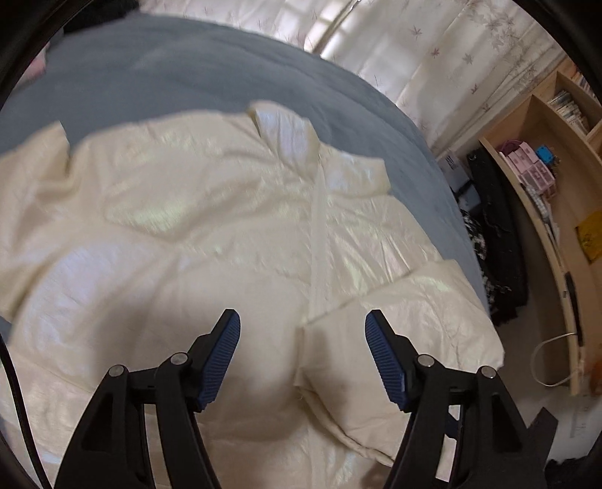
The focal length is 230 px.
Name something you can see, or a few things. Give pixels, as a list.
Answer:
- folded sleeve (406,331)

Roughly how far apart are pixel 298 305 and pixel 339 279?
0.06 meters

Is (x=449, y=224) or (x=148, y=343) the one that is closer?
(x=148, y=343)

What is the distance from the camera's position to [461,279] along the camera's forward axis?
0.32 metres

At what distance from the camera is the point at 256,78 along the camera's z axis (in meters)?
0.37

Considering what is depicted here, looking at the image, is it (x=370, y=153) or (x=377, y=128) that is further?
(x=377, y=128)

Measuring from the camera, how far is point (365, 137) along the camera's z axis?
467 mm

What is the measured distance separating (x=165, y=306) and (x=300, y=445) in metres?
0.15

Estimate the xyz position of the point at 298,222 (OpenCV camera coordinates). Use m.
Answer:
(-0.003, -0.033, 0.232)

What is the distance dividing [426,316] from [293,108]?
1.321ft

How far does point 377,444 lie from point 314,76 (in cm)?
79.2

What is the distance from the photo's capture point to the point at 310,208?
0.806 feet

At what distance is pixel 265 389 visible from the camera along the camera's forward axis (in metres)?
0.15

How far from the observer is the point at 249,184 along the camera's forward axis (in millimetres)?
208

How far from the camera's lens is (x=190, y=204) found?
0.18 metres

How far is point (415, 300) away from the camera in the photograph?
24.0 centimetres

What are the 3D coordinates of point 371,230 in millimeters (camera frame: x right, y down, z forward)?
(86, -30, 278)

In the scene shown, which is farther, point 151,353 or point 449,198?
point 449,198
